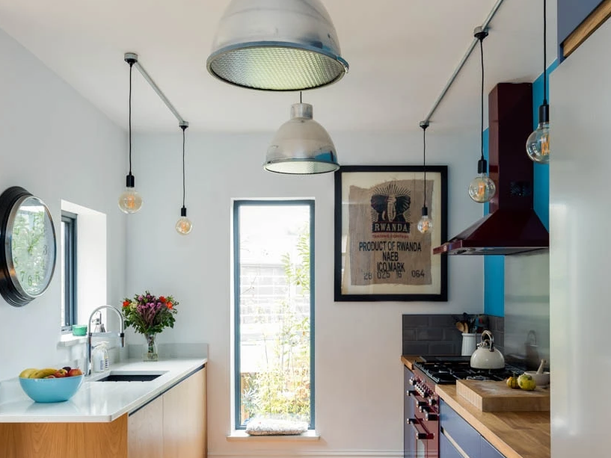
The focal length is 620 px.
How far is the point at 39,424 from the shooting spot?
2788 mm

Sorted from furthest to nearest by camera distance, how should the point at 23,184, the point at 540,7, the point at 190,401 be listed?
the point at 190,401, the point at 23,184, the point at 540,7

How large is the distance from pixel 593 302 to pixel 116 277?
393 cm

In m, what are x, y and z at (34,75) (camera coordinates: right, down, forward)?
(-1.41, -0.79, 3.37)

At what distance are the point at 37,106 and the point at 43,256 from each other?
791 mm

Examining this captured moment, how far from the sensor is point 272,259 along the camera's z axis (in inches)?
199

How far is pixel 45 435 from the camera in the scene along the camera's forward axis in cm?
279

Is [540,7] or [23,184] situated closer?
[540,7]

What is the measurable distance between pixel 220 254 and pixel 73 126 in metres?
1.48

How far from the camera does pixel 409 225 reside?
15.9ft

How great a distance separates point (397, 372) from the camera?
474 centimetres

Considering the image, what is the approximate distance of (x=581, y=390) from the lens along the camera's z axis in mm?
1322

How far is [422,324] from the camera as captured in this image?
4.75 metres

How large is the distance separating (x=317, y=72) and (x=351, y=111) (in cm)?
281

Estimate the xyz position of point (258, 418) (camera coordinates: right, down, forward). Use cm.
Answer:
(-37, 152, 489)

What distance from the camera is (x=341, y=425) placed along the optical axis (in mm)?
4721

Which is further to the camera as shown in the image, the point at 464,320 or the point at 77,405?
the point at 464,320

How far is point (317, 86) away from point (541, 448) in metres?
1.32

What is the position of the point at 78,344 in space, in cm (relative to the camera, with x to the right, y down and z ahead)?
(-143, 73, 393)

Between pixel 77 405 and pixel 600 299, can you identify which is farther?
pixel 77 405

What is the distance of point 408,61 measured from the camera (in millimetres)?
3363

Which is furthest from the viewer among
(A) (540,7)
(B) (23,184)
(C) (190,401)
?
(C) (190,401)

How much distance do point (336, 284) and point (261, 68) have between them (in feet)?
11.2
